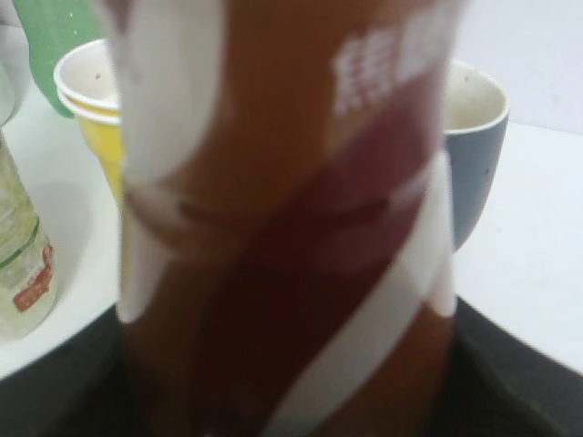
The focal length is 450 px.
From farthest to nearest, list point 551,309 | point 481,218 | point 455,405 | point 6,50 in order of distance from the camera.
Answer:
1. point 6,50
2. point 481,218
3. point 551,309
4. point 455,405

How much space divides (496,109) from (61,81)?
0.594 feet

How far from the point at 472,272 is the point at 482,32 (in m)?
0.175

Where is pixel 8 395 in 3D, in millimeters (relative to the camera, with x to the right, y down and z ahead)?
(-41, 28, 64)

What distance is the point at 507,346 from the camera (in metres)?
0.079

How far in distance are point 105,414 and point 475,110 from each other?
0.195 metres

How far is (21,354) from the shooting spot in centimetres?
17.8

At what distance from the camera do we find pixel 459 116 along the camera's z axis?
215 millimetres

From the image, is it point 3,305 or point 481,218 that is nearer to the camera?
point 3,305

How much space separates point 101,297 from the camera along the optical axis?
7.89 inches

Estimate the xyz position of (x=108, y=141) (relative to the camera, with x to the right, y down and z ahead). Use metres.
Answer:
(-0.075, -0.025, 0.183)

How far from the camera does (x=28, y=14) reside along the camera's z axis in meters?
0.266

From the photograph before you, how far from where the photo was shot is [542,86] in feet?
1.032

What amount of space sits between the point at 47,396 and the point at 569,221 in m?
0.270

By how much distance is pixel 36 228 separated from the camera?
173 millimetres

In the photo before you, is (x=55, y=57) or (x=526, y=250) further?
(x=55, y=57)

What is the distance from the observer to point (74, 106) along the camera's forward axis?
0.576 feet

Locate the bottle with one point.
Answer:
[274, 228]
